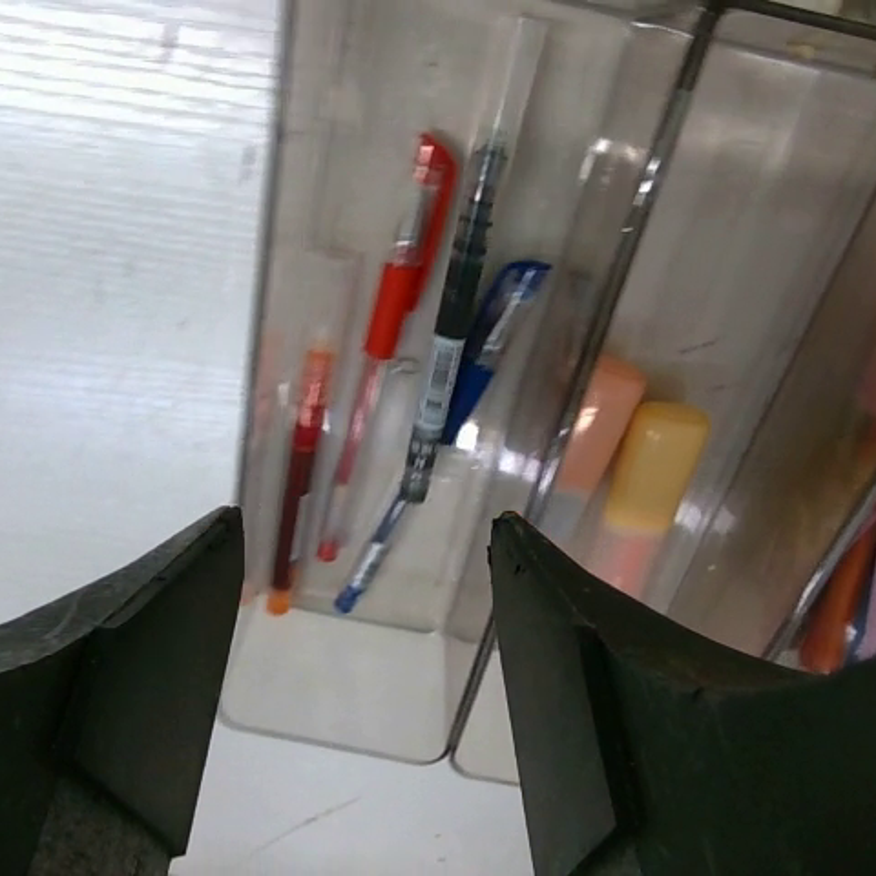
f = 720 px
the red pen near 435,174 left or right of hand - Right
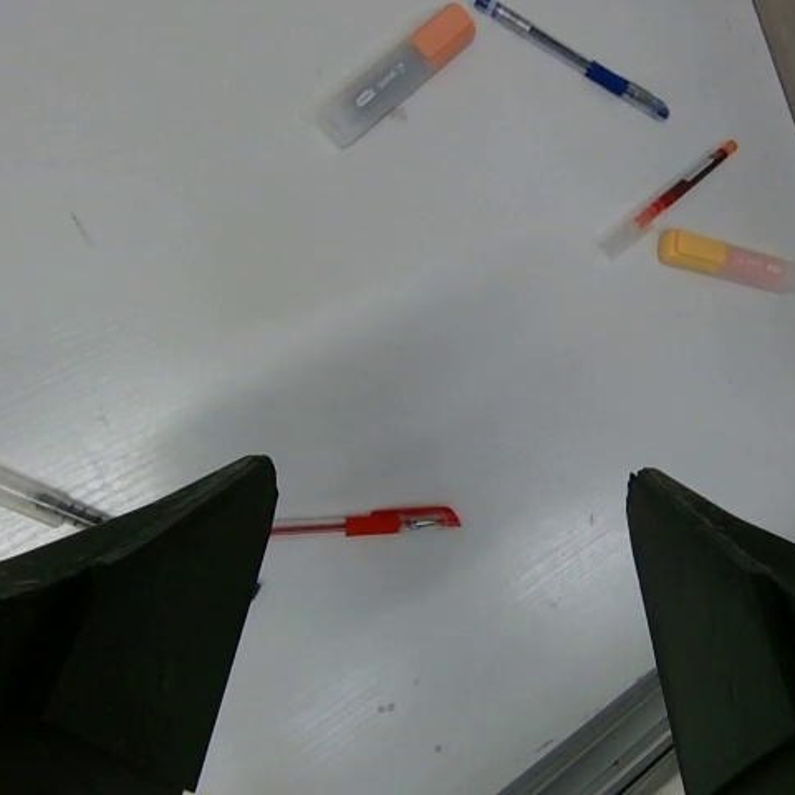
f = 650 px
the marker near 636,224 left or right of hand - Right
